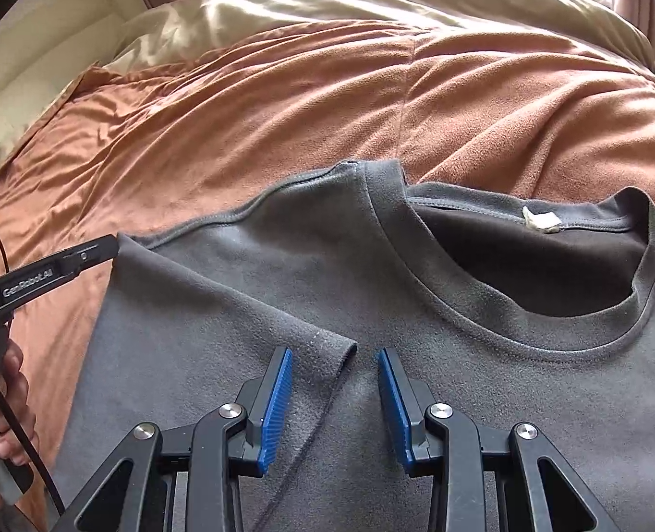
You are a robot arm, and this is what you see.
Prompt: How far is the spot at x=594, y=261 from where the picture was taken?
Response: It's 10.0 cm away.

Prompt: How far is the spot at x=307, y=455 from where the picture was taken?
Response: It's 10.3 cm away.

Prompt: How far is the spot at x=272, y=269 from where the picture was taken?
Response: It's 15.3 cm away.

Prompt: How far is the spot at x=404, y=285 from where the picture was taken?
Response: It's 12.7 cm away.

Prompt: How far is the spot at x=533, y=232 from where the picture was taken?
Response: It's 11.4 cm away.

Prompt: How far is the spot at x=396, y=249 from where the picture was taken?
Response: It's 13.2 cm away.

